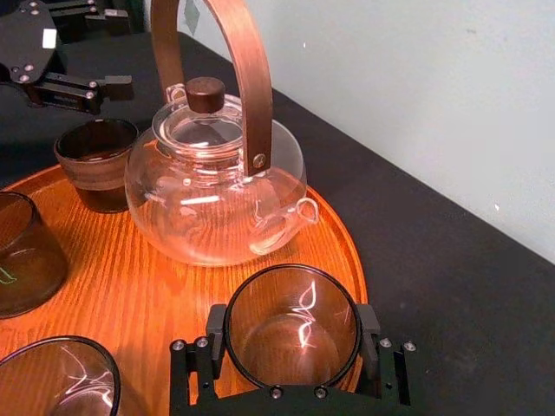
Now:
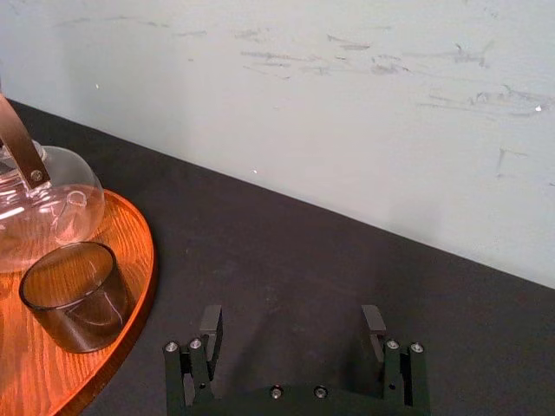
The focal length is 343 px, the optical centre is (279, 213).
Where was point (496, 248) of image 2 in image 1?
out of view
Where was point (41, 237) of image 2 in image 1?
[235, 238]
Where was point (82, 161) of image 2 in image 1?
[296, 144]
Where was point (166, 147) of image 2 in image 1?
[369, 138]
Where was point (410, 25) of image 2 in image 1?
out of view
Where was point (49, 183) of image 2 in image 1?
[265, 171]
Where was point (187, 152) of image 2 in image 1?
[399, 152]
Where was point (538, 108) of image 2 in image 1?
out of view
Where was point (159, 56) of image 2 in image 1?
[417, 19]
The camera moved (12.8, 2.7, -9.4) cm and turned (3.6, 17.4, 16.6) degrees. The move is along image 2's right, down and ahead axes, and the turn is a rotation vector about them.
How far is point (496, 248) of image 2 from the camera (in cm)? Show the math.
In image 1: out of view, so can't triangulate
Depth by eye: about 33.5 cm
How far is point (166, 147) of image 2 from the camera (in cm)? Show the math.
In image 1: (369, 138)
Lens distortion: small
Corrected for the turn = (369, 138) rotated by (-3.6, -17.4, -16.6) degrees = (243, 155)
Disparity in x = 243 - 166 = 77 px
Pixels from centre = 243 - 279 = -36 px
Depth = (focal length * move right - pixels from centre * move ahead) / disparity = (343 * 12.8 - (-36) * (-9.4)) / 77 = (4390.4 - 338.4) / 77 = 4052 / 77 = 52.6 cm
